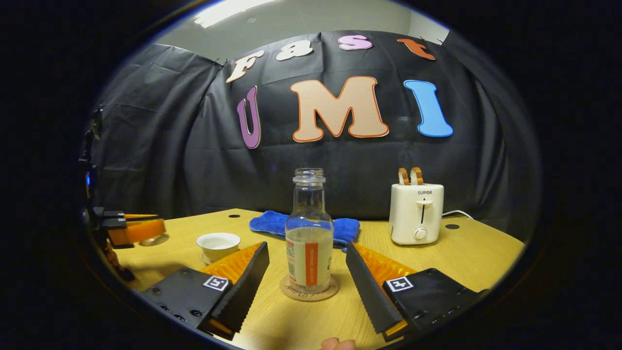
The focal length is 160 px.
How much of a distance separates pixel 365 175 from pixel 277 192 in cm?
40.6

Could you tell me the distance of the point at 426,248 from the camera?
11.35 inches

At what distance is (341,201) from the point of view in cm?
62.9

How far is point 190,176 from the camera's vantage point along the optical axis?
855 mm

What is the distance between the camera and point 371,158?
574 mm

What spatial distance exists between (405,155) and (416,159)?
5.1 cm

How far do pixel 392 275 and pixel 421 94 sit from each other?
76.3 cm

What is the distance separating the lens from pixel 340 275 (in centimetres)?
25.1

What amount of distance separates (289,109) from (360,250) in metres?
0.722

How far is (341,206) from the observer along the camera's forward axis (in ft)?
2.077

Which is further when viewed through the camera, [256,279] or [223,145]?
[223,145]

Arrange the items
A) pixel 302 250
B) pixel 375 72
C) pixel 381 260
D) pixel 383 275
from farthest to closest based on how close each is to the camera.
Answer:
1. pixel 375 72
2. pixel 302 250
3. pixel 381 260
4. pixel 383 275

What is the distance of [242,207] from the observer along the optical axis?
0.802 meters

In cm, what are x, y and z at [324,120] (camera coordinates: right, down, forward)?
(5.5, -28.1, 62.2)

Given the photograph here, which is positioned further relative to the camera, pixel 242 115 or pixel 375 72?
pixel 242 115

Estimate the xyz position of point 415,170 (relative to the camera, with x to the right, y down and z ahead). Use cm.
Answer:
(32.0, -2.8, 40.6)

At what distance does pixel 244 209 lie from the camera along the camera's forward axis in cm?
79.4

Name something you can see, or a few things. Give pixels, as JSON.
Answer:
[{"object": "uncovered white teacup", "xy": [218, 244]}, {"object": "clear glass water bottle", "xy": [309, 233]}, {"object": "wooden worktop", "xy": [466, 252]}]
